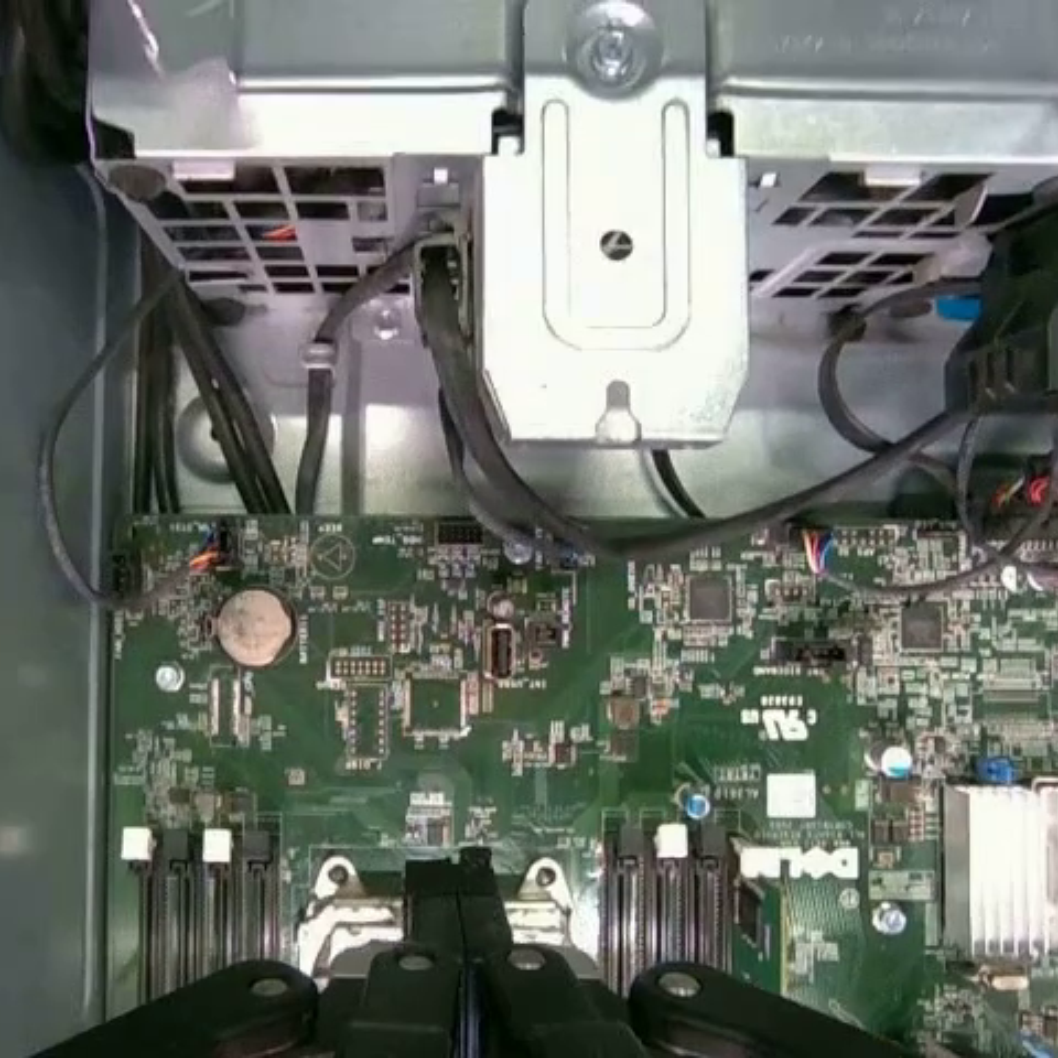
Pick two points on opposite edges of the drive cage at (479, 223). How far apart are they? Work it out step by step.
True span ≈ 19.2 cm
Edge pixels: (139, 223), (1008, 223)
Apparent span = 1008 - 139 = 869 px
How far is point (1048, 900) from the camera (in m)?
0.23
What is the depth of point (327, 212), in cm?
19.0
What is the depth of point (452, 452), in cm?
18.3
